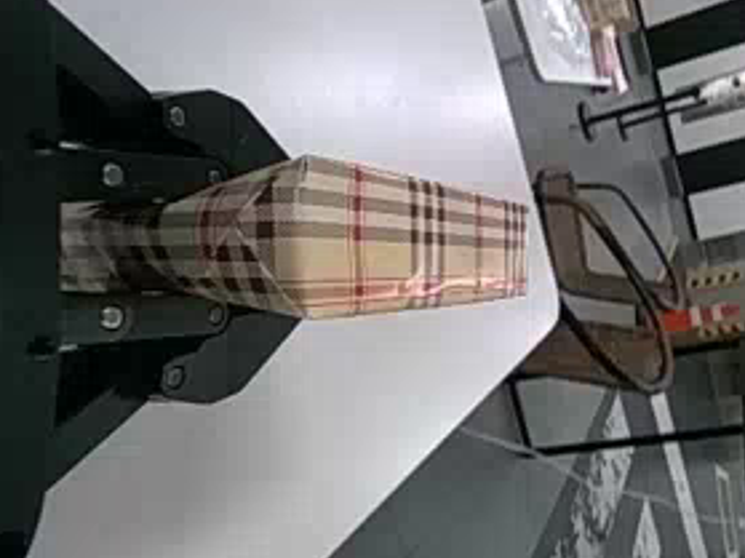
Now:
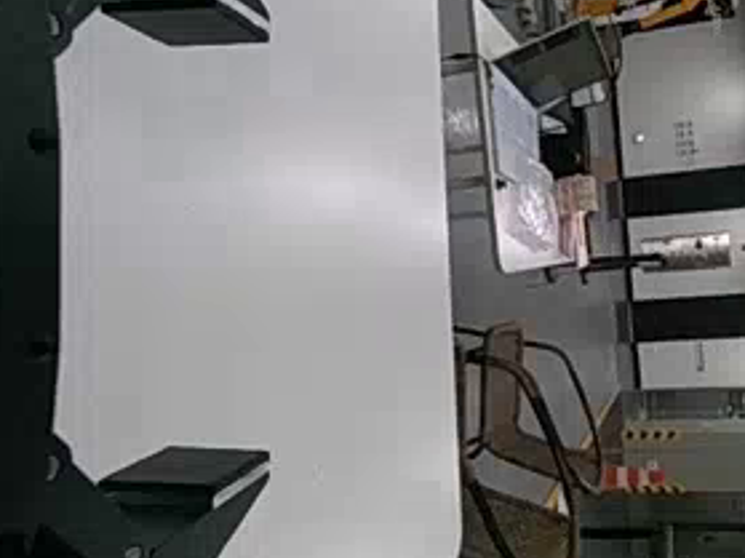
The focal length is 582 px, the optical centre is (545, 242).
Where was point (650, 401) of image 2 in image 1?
[708, 251]
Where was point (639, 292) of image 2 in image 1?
[681, 144]
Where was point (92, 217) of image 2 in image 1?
out of view
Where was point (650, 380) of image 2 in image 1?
[705, 229]
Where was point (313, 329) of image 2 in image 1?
[345, 30]
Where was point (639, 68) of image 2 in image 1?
out of view
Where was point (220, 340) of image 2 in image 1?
[232, 0]
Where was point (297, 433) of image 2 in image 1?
[356, 138]
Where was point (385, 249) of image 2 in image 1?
out of view
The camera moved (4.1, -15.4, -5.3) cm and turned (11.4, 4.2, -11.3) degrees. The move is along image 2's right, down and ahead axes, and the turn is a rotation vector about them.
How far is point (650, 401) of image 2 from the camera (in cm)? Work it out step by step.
In image 1: (708, 251)
Lens distortion: small
Corrected for the turn = (708, 251) rotated by (-11.4, -4.2, 11.3) degrees = (650, 395)
Disparity in y = 395 - 401 = -6 px, too small to triangulate
Depth by eye ≈ 1036.1 cm
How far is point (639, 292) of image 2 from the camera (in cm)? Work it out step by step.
In image 1: (681, 144)
Lens distortion: small
Corrected for the turn = (681, 144) rotated by (-11.4, -4.2, 11.3) degrees = (641, 284)
Disparity in y = 284 - 292 = -8 px, too small to triangulate
Depth by eye ≈ 1024.9 cm
